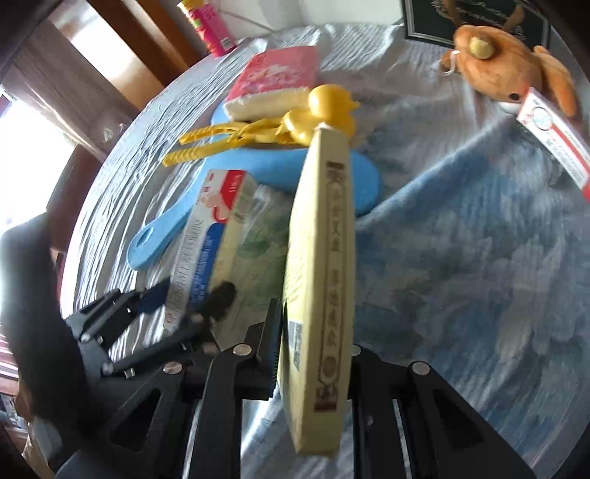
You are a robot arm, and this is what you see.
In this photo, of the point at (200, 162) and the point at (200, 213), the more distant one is the point at (200, 162).
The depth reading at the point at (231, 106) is 7.3 inches.
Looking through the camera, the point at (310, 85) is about 6.4 inches away.
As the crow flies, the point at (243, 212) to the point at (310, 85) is 5.0 inches.
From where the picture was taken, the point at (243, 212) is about 6.5 inches away.
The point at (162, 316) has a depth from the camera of 7.1 inches.
